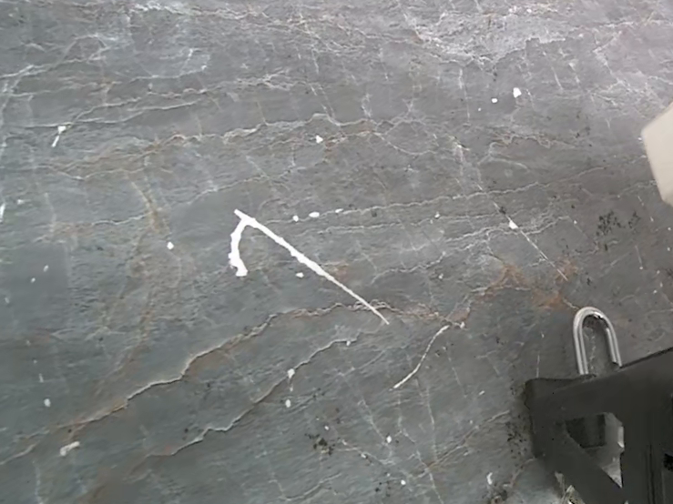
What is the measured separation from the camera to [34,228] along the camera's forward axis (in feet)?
0.799

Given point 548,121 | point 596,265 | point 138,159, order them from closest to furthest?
point 138,159
point 596,265
point 548,121

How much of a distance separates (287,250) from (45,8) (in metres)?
0.127

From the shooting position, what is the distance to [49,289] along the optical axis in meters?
0.236

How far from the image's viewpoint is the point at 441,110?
0.298 m

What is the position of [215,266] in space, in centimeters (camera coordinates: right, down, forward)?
(-3.9, 0.4, 24.8)

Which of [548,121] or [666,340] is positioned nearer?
[666,340]

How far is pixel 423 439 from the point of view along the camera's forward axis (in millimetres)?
234

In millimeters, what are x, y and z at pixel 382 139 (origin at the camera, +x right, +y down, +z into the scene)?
(22, -48, 284)

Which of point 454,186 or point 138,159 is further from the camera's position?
point 454,186

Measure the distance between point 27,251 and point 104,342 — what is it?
3.7 cm

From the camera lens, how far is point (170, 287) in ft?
0.795

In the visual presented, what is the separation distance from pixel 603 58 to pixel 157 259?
26.3 cm

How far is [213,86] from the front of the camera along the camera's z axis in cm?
27.9

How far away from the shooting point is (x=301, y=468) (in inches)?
8.84

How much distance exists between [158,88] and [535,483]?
207 millimetres

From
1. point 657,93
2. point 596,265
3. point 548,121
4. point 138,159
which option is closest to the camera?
point 138,159

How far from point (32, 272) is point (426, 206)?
0.451 feet

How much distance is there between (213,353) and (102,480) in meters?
0.044

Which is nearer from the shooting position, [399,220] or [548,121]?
[399,220]

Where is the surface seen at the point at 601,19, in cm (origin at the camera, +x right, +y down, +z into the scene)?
(16.7, -14.2, 35.8)

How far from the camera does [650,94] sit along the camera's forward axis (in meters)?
0.341

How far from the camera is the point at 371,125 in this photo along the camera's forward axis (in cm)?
28.6
